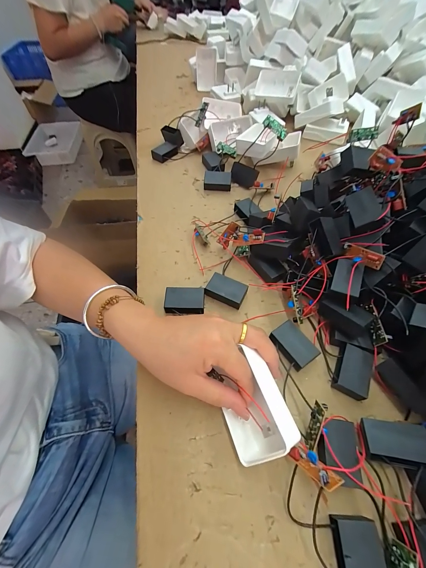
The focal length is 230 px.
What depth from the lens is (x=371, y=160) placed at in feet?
0.85

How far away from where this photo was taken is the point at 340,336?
25.5 centimetres

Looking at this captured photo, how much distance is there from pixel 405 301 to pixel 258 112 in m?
0.53

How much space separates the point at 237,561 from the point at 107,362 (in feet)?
1.00

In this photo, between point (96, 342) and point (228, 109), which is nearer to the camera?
point (96, 342)

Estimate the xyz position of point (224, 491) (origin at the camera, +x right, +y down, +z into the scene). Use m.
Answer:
(0.010, 0.176, 0.198)

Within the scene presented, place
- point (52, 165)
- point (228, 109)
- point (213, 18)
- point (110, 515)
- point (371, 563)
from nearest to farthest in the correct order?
point (371, 563) → point (110, 515) → point (228, 109) → point (213, 18) → point (52, 165)

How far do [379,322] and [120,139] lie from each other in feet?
5.00

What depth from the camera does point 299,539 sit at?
0.18 m

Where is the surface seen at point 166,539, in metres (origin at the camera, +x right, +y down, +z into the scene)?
(-0.036, 0.199, 0.182)

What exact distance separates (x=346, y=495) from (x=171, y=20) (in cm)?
153.1

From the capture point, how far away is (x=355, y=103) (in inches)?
21.97

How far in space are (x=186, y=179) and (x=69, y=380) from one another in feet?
1.27

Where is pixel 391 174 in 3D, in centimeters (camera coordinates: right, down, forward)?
(20.7, -12.6, 27.1)

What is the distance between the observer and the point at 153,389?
0.24 m

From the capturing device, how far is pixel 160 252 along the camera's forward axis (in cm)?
34.4

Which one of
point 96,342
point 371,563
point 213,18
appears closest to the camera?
point 371,563

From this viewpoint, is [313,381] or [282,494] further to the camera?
[313,381]

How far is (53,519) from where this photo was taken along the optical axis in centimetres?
28.9

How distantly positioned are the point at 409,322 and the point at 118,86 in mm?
1432

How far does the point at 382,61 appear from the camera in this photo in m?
0.51

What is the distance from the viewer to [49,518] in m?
0.29

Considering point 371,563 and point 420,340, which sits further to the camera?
point 420,340
